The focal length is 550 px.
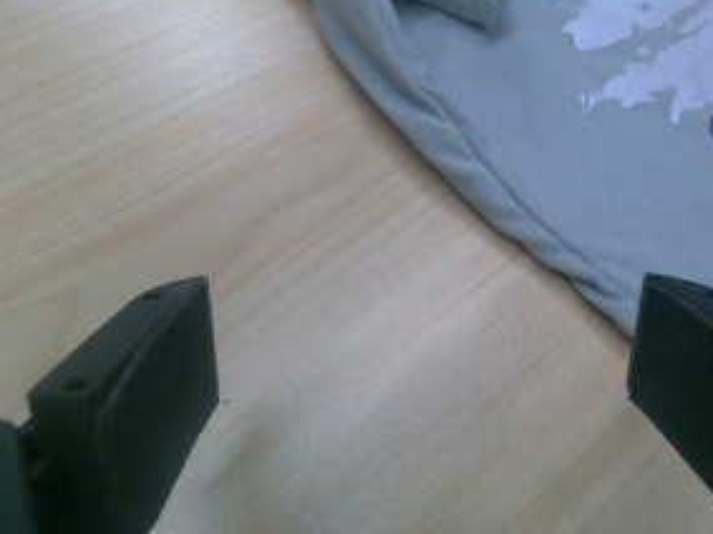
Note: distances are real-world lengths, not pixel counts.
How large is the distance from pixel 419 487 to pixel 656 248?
0.300 ft

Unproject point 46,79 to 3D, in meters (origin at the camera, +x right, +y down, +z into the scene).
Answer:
(-0.100, -0.061, 0.178)

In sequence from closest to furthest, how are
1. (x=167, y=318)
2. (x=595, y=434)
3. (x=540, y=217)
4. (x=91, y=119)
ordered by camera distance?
(x=167, y=318) < (x=595, y=434) < (x=540, y=217) < (x=91, y=119)

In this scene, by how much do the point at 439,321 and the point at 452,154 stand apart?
0.05 meters

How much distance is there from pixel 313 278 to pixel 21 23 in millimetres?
145

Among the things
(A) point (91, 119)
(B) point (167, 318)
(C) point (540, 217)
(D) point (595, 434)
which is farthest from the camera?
(A) point (91, 119)

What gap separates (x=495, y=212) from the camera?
15.0 centimetres

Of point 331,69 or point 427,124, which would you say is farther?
point 331,69

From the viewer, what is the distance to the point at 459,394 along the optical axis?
12.8 cm

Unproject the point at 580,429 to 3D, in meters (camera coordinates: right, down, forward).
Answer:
(0.052, 0.037, 0.123)

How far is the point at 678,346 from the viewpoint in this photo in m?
0.08

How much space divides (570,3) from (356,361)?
0.16 metres

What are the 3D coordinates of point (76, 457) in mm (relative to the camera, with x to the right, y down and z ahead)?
(-32, 22, 63)

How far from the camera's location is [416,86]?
15.7cm

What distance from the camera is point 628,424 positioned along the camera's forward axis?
0.408 ft

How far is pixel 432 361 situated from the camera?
132 millimetres

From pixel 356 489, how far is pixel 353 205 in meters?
0.08

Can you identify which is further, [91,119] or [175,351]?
[91,119]

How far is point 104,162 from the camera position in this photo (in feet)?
0.53

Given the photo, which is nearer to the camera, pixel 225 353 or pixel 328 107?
pixel 225 353

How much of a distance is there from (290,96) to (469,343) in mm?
98

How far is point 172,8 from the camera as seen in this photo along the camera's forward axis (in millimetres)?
198

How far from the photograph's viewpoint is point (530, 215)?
0.490 ft
